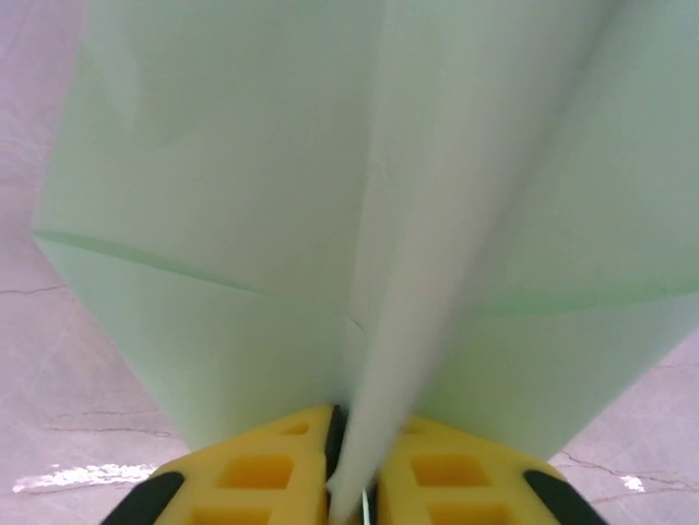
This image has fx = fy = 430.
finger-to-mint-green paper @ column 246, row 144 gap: 6.2 centimetres.
